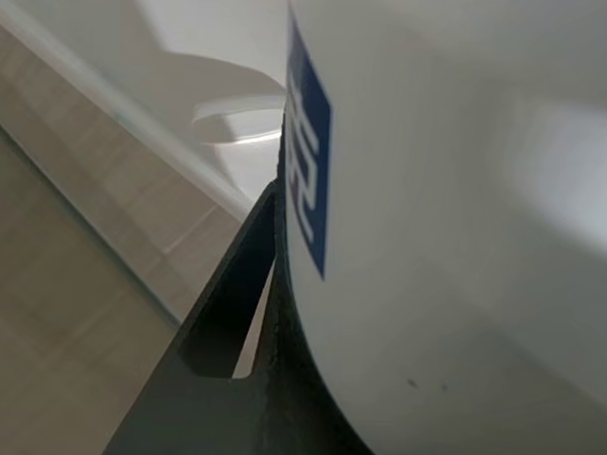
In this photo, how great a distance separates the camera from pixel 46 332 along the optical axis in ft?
1.44

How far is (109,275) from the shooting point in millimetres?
403

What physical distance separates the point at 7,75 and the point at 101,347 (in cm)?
17.2

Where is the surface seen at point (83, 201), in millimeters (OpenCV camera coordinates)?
(-128, -16, 394)

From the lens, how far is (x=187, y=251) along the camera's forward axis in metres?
0.38

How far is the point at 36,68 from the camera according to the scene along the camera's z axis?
37.7cm

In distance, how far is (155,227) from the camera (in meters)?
0.38

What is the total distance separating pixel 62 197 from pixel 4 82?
7.2 cm

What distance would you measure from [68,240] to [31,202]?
0.03 meters

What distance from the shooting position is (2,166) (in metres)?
0.41

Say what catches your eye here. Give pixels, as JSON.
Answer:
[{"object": "bottle", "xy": [584, 217]}]

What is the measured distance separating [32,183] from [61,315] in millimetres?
86

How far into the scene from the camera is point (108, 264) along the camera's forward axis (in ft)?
1.32

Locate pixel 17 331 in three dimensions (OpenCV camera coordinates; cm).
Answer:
(-18.7, 6.9, 44.8)

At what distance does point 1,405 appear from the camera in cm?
47.7
